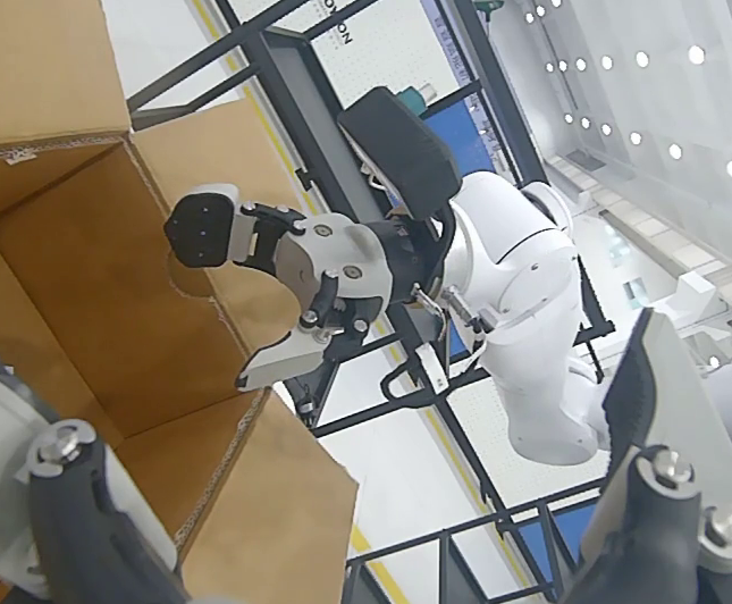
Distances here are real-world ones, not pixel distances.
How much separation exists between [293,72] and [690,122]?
6.22m

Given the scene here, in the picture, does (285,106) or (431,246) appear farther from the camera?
(285,106)

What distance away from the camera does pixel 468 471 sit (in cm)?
346.2

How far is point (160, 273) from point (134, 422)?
14.3 cm

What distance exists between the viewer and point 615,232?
6423 mm

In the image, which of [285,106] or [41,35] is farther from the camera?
[285,106]

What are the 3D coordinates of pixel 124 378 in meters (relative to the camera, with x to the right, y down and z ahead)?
(-0.202, 0.064, 0.454)

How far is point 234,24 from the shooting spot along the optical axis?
2.83m

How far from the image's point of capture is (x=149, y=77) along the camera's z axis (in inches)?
79.84

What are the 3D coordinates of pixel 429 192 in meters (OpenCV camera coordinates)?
(0.030, -0.052, 0.260)

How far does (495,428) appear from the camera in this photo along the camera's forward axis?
3388mm

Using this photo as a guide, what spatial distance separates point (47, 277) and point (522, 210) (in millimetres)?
375

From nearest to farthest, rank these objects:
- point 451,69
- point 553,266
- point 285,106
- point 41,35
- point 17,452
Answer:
point 17,452 < point 41,35 < point 553,266 < point 285,106 < point 451,69

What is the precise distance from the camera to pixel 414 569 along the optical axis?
2309 mm

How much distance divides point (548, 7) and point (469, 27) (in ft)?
21.31

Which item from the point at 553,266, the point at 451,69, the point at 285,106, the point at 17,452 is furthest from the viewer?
the point at 451,69

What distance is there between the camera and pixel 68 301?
1.428 feet

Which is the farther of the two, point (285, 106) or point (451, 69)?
point (451, 69)

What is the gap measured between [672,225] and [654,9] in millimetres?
2422

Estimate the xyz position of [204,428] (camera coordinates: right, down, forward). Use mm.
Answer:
(-127, 100, 430)

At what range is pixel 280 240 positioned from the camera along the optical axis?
339mm

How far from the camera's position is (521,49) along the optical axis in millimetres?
6429

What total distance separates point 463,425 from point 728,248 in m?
4.48
